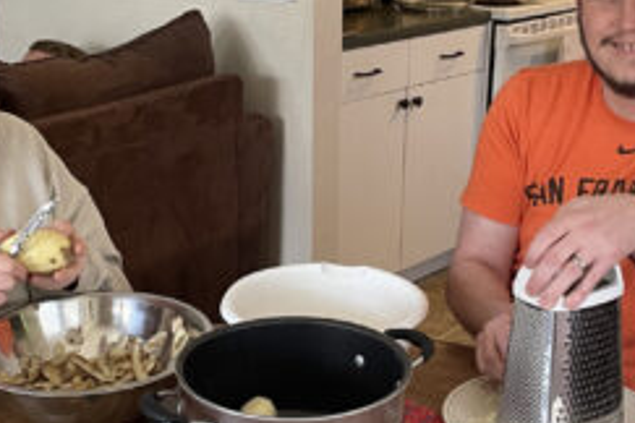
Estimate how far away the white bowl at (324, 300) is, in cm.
132.9
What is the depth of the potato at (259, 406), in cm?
100.8
